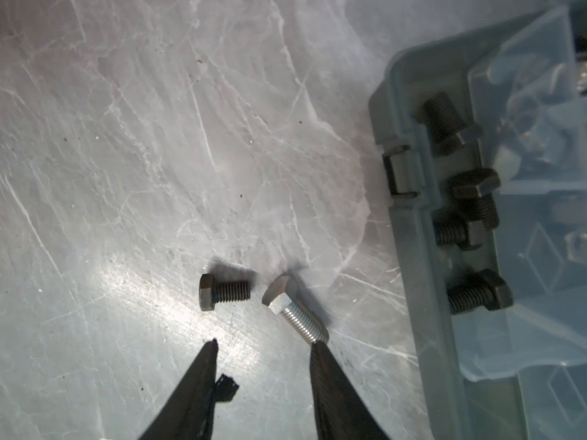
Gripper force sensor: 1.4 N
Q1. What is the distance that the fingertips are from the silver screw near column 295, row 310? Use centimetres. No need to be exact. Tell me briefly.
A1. Right now, the silver screw near column 295, row 310 is 7 cm from the gripper tips.

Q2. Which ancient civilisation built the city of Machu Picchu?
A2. The Inca built Machu Picchu in the 15th century.

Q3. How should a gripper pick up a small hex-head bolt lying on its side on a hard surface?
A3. Close the fingers gently across the sides of its shank or head, keeping the tips just above the surface so they don't scrape it.

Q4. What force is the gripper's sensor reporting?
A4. 1.4 N

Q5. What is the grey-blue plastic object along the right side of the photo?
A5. A storage box

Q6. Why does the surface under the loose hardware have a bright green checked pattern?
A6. It doesn't; the surface is grey with pale, marble-like veins.

